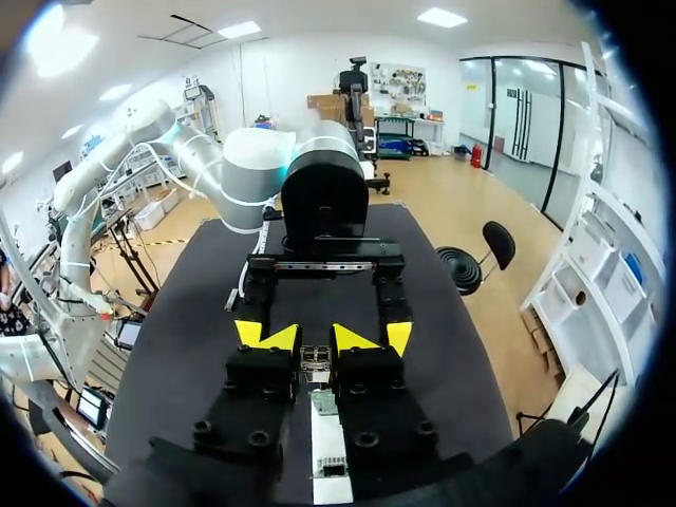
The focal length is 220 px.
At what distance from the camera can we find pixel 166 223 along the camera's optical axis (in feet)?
7.911

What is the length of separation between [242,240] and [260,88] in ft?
11.327

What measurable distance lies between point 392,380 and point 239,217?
326 millimetres

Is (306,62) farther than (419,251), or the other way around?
(306,62)

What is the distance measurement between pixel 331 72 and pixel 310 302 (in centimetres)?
369.1

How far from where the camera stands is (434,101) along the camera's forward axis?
3143 millimetres

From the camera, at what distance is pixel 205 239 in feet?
1.960

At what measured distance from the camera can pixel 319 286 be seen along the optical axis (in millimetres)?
437

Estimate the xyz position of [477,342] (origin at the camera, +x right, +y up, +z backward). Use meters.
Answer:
(0.266, -0.167, -0.292)

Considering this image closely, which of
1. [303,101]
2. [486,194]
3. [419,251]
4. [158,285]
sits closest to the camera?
[419,251]

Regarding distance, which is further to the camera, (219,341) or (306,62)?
(306,62)

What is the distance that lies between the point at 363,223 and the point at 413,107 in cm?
425.0

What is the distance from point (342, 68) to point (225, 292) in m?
3.743

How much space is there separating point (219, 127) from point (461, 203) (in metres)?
3.818

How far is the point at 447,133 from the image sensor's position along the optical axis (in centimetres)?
353.7

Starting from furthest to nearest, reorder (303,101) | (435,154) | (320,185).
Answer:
(435,154) → (303,101) → (320,185)

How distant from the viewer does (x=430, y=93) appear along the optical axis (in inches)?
120.00

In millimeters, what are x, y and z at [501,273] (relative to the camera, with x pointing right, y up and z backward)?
(1372, -207, -1318)

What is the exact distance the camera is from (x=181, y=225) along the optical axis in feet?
7.547

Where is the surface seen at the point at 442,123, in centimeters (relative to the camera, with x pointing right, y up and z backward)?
(224.7, 235.2, -333.8)

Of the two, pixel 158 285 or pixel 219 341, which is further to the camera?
pixel 158 285

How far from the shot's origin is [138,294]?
1.443m

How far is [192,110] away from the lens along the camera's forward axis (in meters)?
2.576
